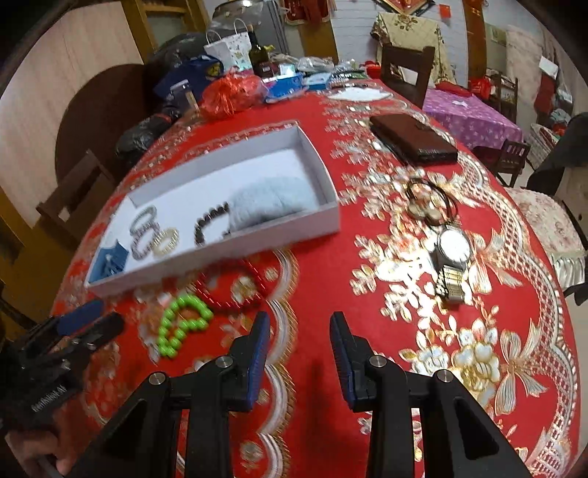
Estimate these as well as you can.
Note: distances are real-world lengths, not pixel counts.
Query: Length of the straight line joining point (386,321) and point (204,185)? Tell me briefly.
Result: About 31.3 centimetres.
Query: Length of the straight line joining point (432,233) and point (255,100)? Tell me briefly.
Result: About 67.0 centimetres.
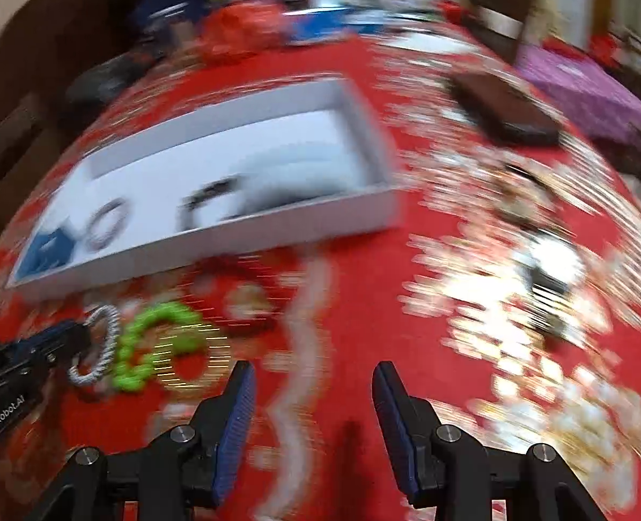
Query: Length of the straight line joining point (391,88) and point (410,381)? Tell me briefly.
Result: About 35.5 centimetres.
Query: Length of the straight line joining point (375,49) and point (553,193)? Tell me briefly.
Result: About 45.4 centimetres.
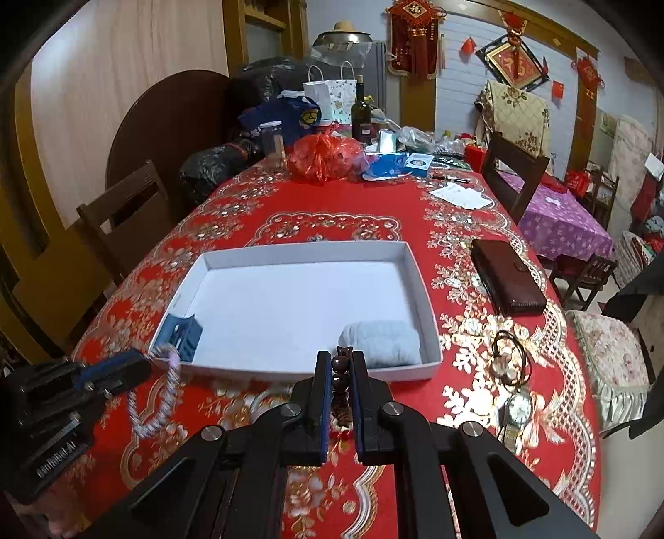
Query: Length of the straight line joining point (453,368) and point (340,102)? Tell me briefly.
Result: About 107.7 centimetres.
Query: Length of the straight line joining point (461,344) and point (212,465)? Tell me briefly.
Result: About 29.2 centimetres.
